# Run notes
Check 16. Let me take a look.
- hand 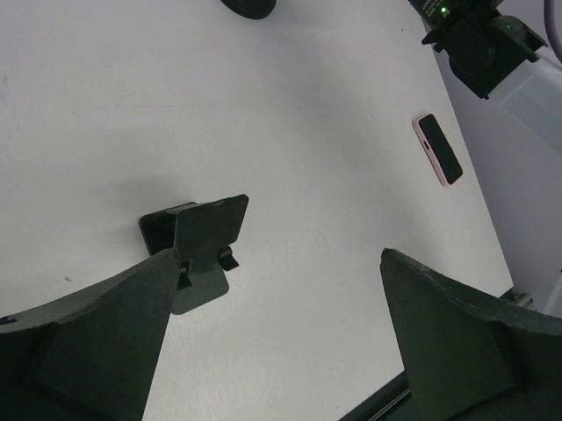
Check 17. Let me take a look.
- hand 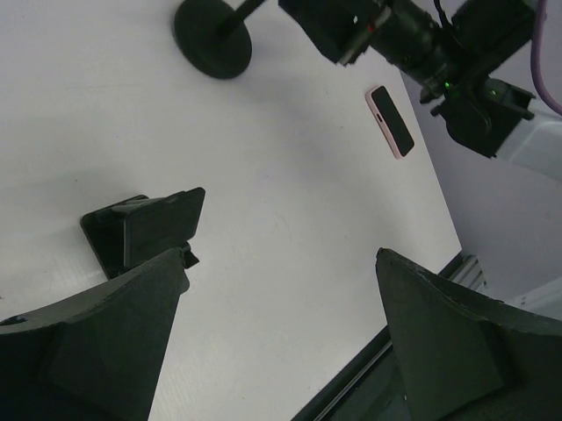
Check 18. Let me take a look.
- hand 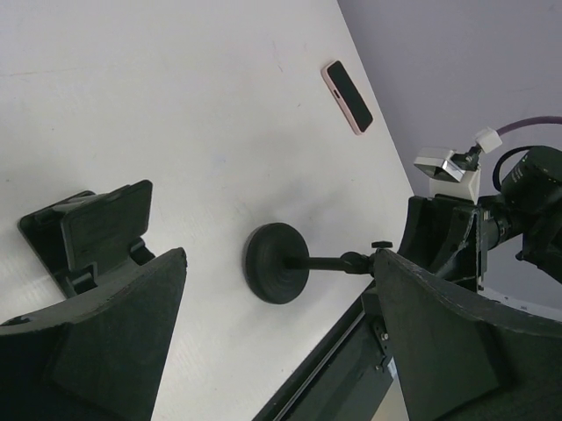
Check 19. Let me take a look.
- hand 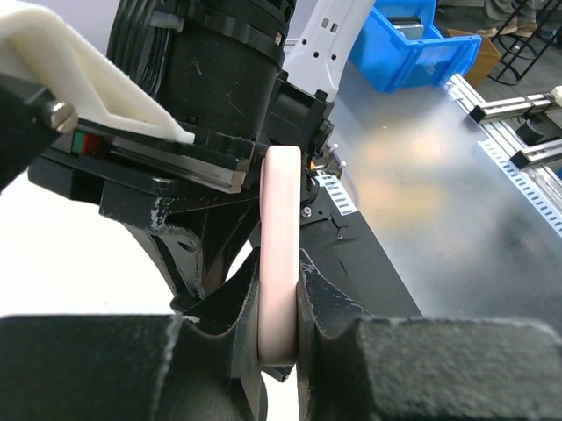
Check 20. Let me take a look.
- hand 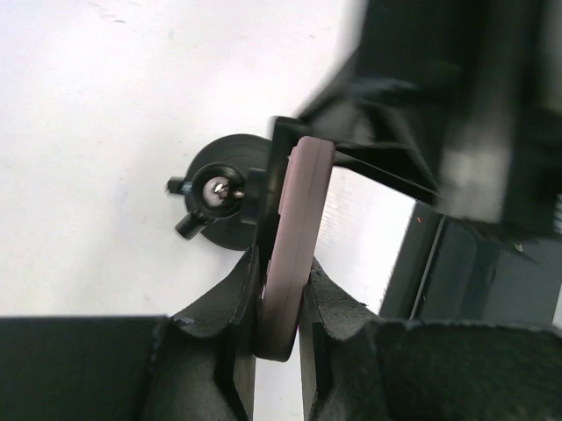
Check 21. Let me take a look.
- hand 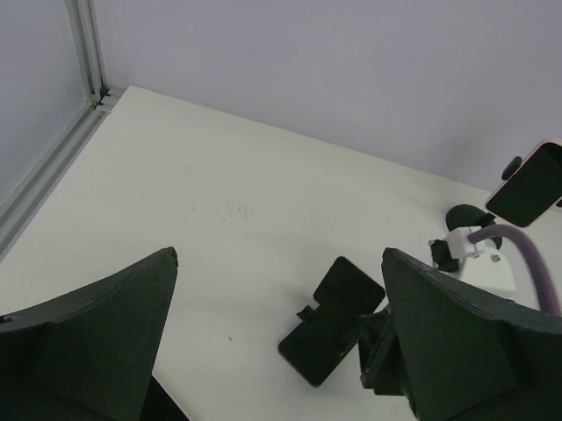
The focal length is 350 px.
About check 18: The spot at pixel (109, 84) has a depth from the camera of 14.7 inches.
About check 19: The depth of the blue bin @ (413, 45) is 22.8 inches.
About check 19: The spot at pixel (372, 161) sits 22.1 inches from the camera.
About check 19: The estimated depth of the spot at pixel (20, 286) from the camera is 13.3 inches.
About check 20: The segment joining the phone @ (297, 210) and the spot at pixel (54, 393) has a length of 3.4 inches.
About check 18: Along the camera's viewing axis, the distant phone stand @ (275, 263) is 18.4 inches out.
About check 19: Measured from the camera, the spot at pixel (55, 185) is 4.3 inches away.
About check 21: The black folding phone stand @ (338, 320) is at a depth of 15.7 inches.
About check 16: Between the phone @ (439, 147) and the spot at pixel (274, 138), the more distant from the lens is the phone @ (439, 147).
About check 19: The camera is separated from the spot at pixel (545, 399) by 1.2 inches.
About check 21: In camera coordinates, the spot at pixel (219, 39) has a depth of 22.4 inches.
